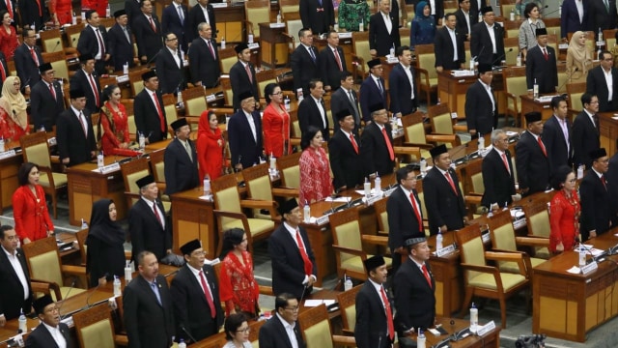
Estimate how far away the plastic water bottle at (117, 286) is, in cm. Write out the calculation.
Edges: (116, 275), (118, 296)
True size ≈ 19.4 cm
Size in pixels = √((118 − 116)² + (296 − 275)²) = 21 px
Focal length ≈ 1380 px
Distance = focal length × true size / size in pixels = 1380 × 19.4 / 21 = 1274.9 cm
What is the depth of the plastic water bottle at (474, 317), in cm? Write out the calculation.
Edges: (474, 302), (474, 333)
True size ≈ 27.8 cm
Size in pixels = 333 − 302 = 31 px
Distance = focal length × true size / size in pixels = 1380 × 27.8 / 31 = 1237.5 cm
